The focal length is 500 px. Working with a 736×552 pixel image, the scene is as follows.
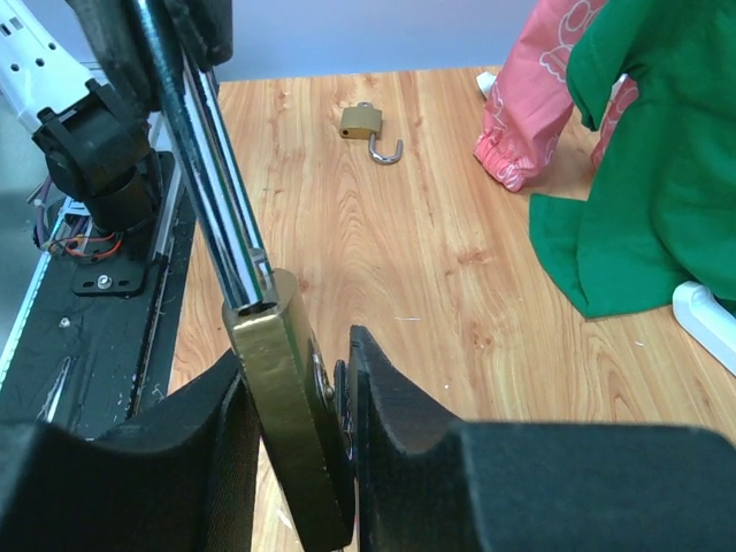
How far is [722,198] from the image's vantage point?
0.399m

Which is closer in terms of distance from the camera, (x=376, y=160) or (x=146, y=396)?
(x=146, y=396)

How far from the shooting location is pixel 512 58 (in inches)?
18.18

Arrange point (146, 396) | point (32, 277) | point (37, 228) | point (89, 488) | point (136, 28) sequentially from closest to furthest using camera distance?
point (89, 488) < point (136, 28) < point (146, 396) < point (32, 277) < point (37, 228)

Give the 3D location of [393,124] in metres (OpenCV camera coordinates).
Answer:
(0.031, -0.186, 0.611)

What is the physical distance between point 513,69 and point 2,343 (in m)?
0.534

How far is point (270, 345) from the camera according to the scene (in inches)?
3.73

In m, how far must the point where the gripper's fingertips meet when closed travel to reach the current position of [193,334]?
0.327

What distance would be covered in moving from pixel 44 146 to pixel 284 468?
415 mm

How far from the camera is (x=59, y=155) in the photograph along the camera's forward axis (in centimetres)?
39.4

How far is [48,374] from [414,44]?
603 millimetres

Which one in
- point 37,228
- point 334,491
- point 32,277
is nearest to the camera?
point 334,491

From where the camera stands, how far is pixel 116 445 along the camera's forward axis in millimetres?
63

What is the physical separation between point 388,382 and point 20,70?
0.415m

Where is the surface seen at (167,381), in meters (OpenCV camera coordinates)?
(-0.175, 0.092, 0.418)

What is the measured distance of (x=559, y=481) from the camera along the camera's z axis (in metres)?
0.033

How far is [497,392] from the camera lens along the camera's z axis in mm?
417

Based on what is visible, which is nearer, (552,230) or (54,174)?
(54,174)

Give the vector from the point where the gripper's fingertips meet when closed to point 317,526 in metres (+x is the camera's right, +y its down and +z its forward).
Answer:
(0.007, 0.035, -0.043)

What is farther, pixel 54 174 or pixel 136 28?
pixel 54 174

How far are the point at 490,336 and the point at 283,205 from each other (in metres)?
0.254

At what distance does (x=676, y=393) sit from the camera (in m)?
0.420

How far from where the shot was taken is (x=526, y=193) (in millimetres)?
545

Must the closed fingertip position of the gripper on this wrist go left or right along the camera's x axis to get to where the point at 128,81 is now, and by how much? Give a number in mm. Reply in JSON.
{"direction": "left", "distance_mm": 23}

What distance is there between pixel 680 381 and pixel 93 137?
1.734ft

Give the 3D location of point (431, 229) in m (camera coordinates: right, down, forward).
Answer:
(0.064, -0.048, 0.516)

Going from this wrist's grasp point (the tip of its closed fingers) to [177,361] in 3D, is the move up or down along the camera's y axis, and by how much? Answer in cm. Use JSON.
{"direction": "down", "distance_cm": 5.7}
